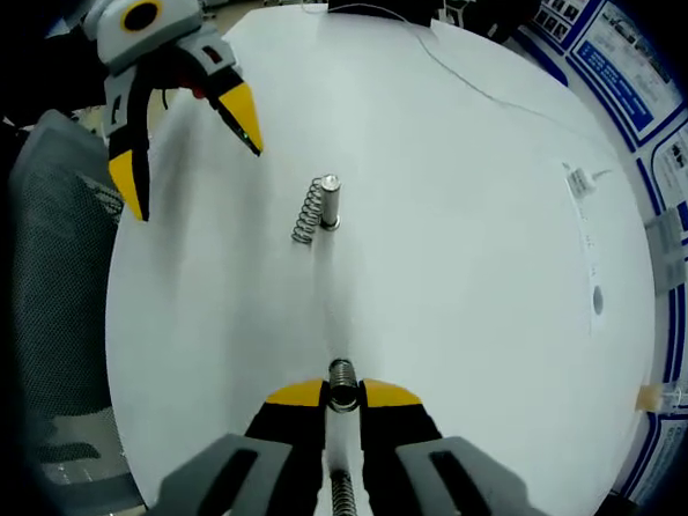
Input: Compute the depth of the spring at [342, 387] in camera coordinates. I need it in meters. Round it.
Output: 0.11 meters.
Input: For this image, determine the depth of point [177, 253]. I need it in meters. Round it.
Output: 0.17 meters.
